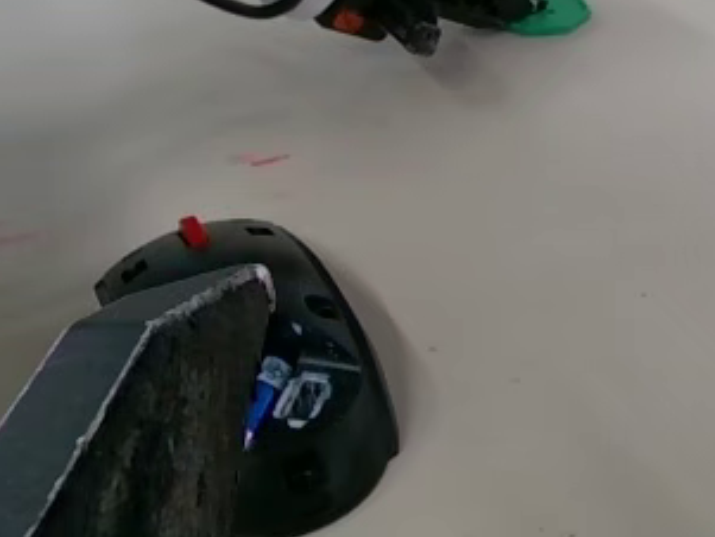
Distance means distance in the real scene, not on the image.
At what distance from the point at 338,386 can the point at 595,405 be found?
0.226 feet

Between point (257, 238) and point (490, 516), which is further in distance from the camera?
point (257, 238)

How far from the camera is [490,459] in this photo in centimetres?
23.3

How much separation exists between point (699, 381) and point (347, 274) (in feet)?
0.364

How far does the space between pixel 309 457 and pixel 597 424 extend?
75mm

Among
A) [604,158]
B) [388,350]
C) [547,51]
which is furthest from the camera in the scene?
[547,51]

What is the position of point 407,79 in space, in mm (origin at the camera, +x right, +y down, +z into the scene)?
(21, -77, 382)

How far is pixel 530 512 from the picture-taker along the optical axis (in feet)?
0.719

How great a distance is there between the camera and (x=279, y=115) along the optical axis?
36.7cm

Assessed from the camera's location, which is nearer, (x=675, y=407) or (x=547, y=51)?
(x=675, y=407)

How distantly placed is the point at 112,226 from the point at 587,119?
0.575ft

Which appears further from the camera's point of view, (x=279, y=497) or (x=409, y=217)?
(x=409, y=217)

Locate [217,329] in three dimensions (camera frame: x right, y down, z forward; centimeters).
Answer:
(-1.3, 0.6, 8.9)

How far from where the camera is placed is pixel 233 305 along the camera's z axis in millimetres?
95

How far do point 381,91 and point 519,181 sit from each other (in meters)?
0.083

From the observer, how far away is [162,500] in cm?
7.5

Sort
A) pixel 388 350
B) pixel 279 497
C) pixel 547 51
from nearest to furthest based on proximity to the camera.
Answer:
pixel 279 497, pixel 388 350, pixel 547 51

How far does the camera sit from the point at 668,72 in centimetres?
37.2

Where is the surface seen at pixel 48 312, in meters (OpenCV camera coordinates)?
(-0.090, 0.013, 0.294)

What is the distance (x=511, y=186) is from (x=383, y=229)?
0.160 feet

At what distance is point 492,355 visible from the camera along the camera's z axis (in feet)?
0.852

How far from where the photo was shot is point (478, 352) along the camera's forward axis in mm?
260

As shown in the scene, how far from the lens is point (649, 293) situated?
0.270m
